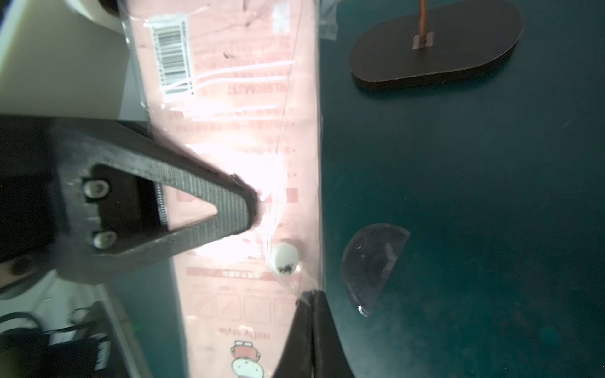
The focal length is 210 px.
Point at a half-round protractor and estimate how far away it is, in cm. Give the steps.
Location: (373, 265)
Opposite edges: (350, 298), (386, 223)
Span in the image = sqrt((386 - 350)**2 + (298 - 223)**2) = 83 px
True span ~ 9.3 cm
Distance = focal length * true span / span in the image = 210 * 9.3 / 83 = 23.5 cm
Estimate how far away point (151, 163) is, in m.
0.084
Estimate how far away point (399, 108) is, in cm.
31.0
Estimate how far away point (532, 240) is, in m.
0.201
